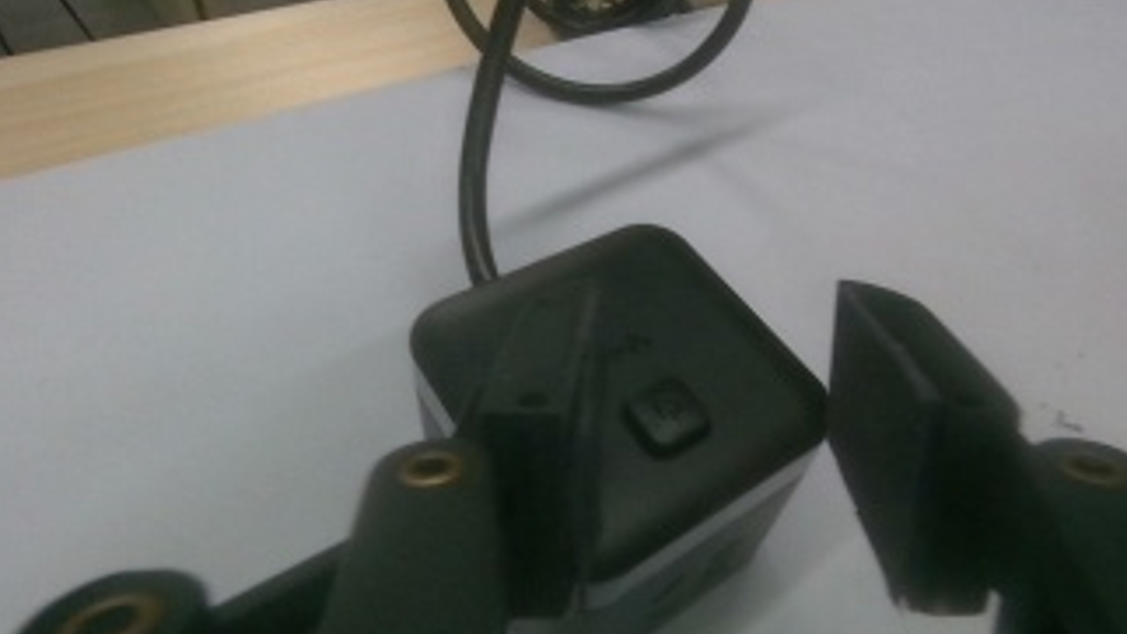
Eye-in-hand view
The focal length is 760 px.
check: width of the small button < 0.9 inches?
yes
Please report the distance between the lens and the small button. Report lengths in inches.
4.9
